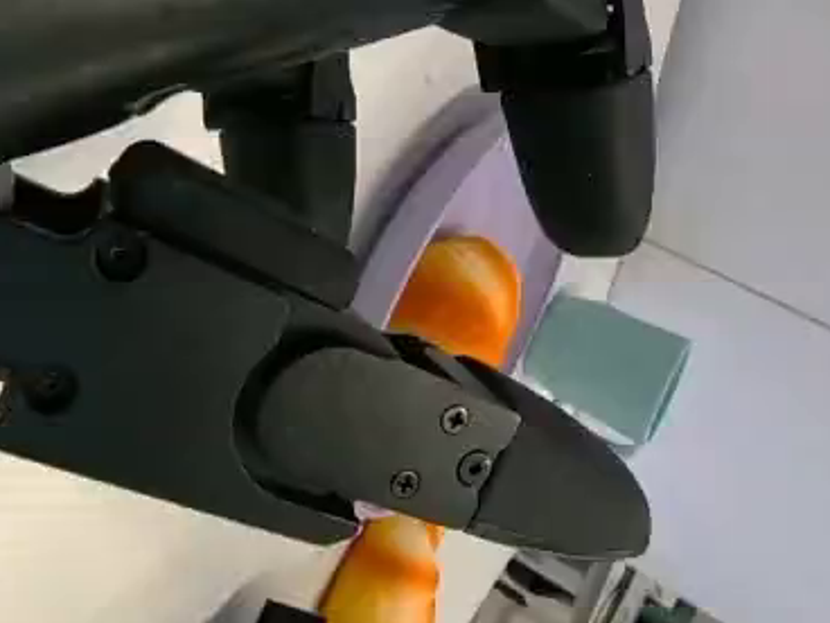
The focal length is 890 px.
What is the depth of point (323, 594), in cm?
46.6
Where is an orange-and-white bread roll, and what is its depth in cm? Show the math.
Pixel: (380, 603)
Edge pixels: (329, 590), (434, 603)
Apparent size = sqrt((434 - 329)**2 + (603 - 590)**2) = 106 px
Actual size ~ 5.5 cm
Distance from the camera = focal length * actual size / apparent size = 890 * 5.5 / 106 = 46.2 cm
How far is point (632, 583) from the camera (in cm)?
174.4
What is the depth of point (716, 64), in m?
0.673
